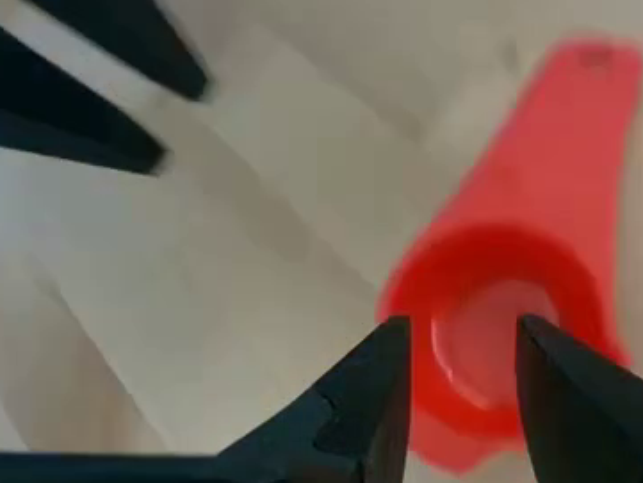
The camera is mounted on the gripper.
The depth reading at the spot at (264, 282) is 21.6 centimetres.
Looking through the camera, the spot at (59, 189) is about 27.9 centimetres away.
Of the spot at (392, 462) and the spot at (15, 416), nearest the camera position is the spot at (392, 462).
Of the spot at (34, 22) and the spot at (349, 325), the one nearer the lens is the spot at (349, 325).
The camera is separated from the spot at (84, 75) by 29.0 centimetres.
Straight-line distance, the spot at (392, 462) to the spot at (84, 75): 26.7 centimetres.
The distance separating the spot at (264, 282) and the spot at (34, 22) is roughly 20.7 centimetres.
